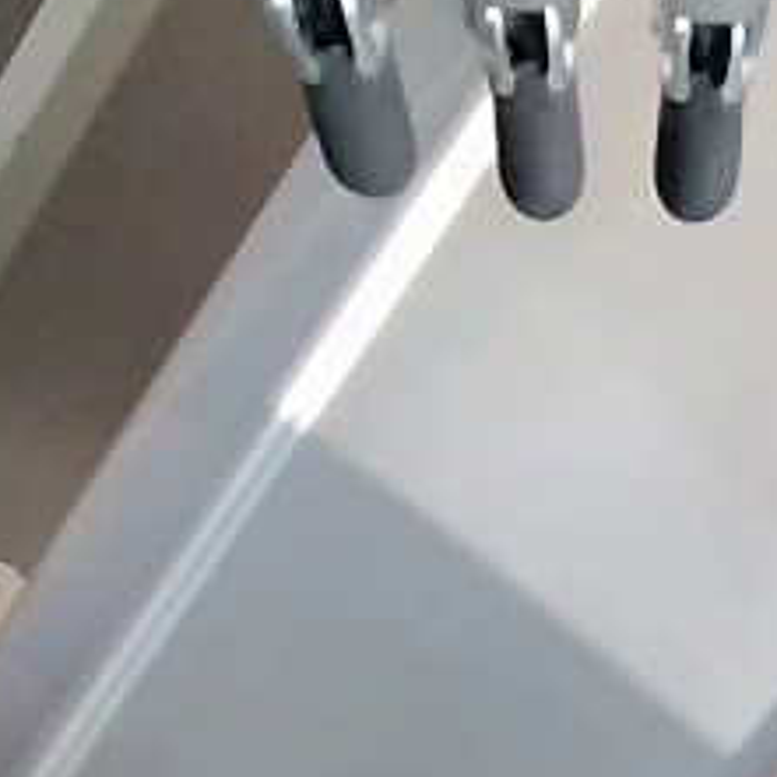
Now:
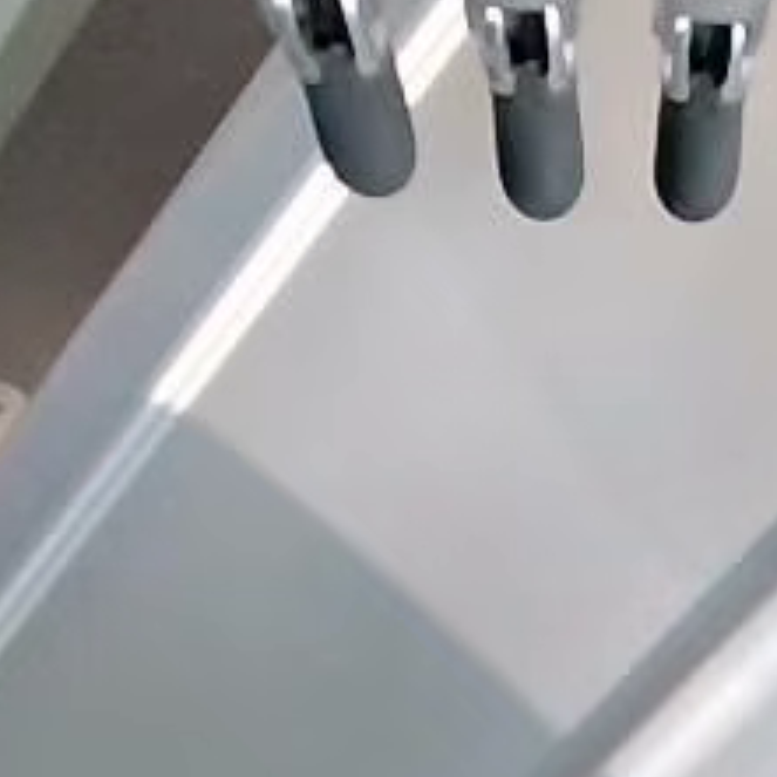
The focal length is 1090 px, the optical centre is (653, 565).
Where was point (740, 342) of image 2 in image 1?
[753, 513]
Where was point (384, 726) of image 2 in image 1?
out of view
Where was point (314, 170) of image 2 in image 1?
[311, 361]
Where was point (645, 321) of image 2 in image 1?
[655, 496]
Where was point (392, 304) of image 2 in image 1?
[397, 489]
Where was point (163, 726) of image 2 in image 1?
out of view
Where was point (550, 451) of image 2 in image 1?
[569, 631]
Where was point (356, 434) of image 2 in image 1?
[370, 621]
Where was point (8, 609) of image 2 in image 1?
out of view
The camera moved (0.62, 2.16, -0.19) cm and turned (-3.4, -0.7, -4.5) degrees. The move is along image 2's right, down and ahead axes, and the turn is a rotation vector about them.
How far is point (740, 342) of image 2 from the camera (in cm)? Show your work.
Match in image 1: (753, 513)
Lens distortion: small
Without the rotation = (753, 513) rotated by (3.4, 0.7, 4.5) degrees = (773, 456)
Shift in y = 456 − 342 = 114 px
Pixels from centre = 456 − 565 = -109 px
Depth = (focal length × move down − pixels from centre × move ahead) ÷ shift = (1090 × 2.16 − (-109) × (-0.19)) ÷ 114 = (2354.4 − 20.71) ÷ 114 = 2333.69 ÷ 114 = 20.5 cm
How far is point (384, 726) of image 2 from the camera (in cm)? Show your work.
Match in image 1: out of view, so can't triangulate
Estimated depth ≈ 22.5 cm
